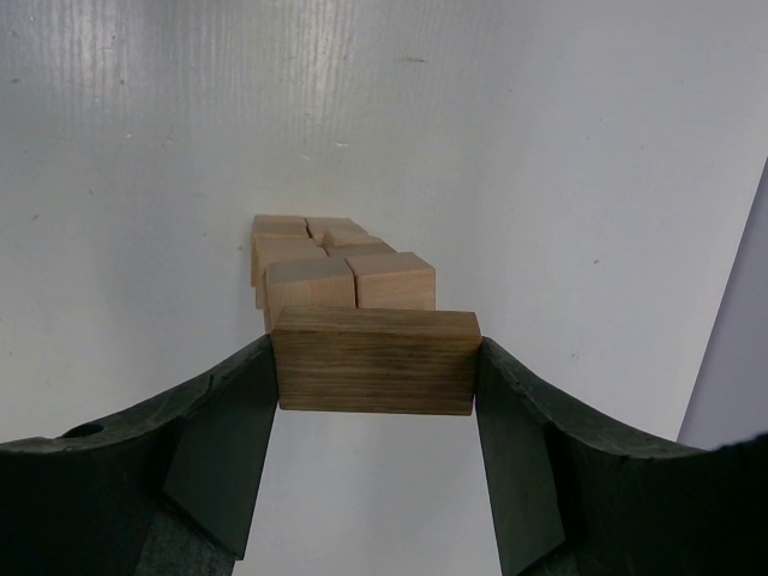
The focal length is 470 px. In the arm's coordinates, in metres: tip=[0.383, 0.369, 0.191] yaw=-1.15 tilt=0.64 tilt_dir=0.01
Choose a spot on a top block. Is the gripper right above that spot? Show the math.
Top block: at (375, 346)
Where the gripper would land: (377, 343)
Gap right in the picture ≈ -0.004 m
Gap up in the picture ≈ 0.006 m
Picture right, in the arm's axes = (cos(yaw), sin(yaw)) = (cos(-1.15), sin(-1.15)) = (0.408, -0.913)
Picture up, in the arm's axes = (-sin(yaw), cos(yaw)) = (0.913, 0.408)
Move = gap right × picture right + gap up × picture up = -0.004 × (0.408, -0.913) + 0.006 × (0.913, 0.408) = (0.004, 0.006) m
New position = tip + move = (0.383, 0.369) + (0.004, 0.006) = (0.387, 0.375) m
Length of the move = √(0.004² + 0.006²) = 0.007 m
Lined up (within 0.02 m)? 0.007 < 0.02, so yes
